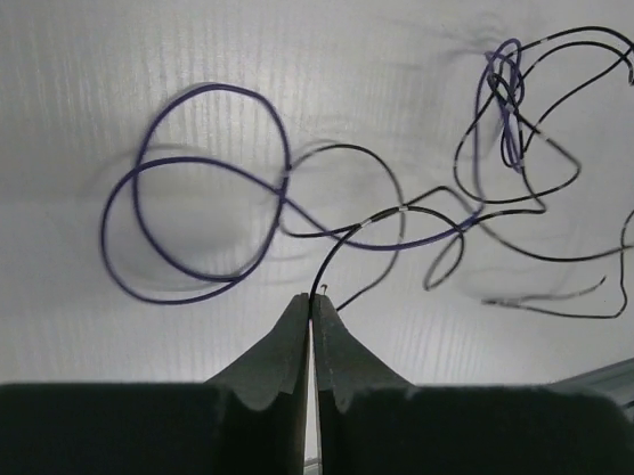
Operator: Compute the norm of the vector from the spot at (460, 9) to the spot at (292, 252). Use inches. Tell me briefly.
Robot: Close to 4.8 in.
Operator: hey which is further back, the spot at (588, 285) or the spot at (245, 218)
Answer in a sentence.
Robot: The spot at (588, 285) is further away.
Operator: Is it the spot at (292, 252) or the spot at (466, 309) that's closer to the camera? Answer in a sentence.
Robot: That's the spot at (292, 252).
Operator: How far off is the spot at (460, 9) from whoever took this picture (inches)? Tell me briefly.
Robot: 7.2 in, roughly.
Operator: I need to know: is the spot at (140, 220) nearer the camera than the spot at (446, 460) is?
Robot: no
